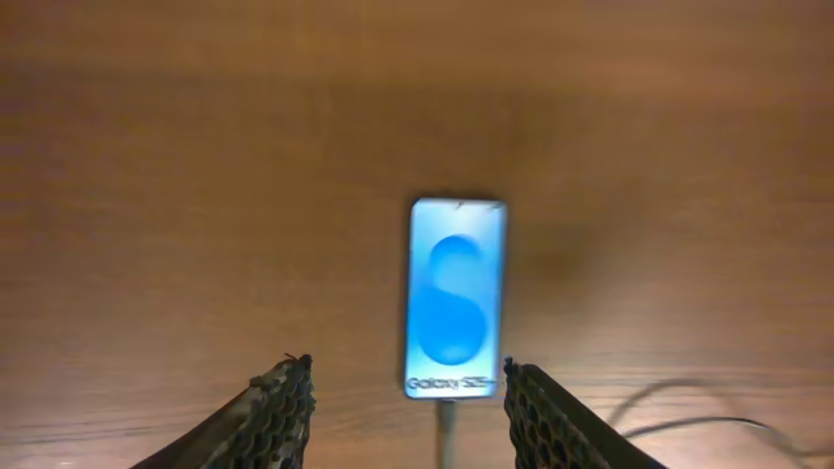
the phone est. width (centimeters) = 7.4
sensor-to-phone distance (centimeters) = 32.5
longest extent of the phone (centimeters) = 15.6
